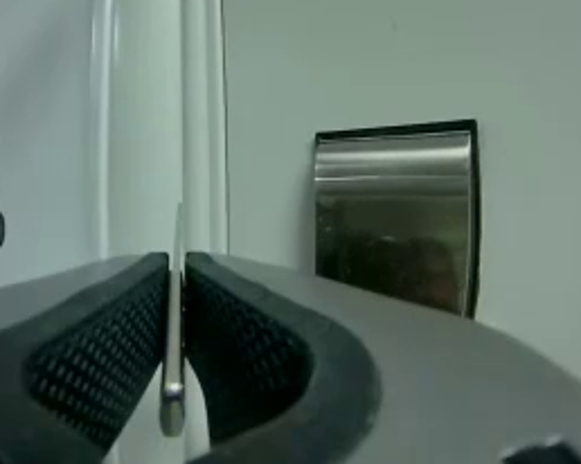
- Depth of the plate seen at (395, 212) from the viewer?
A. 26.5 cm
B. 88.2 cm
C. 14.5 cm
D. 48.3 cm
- C. 14.5 cm
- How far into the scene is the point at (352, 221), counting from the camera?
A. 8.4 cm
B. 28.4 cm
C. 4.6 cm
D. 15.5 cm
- D. 15.5 cm
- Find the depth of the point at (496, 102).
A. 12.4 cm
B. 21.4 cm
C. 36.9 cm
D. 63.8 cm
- A. 12.4 cm
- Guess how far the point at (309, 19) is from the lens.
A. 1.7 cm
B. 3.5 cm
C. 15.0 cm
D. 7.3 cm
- C. 15.0 cm
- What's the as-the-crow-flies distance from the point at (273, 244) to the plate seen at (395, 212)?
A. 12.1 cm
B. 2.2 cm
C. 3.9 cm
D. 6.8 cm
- D. 6.8 cm
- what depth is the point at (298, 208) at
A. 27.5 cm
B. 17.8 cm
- B. 17.8 cm
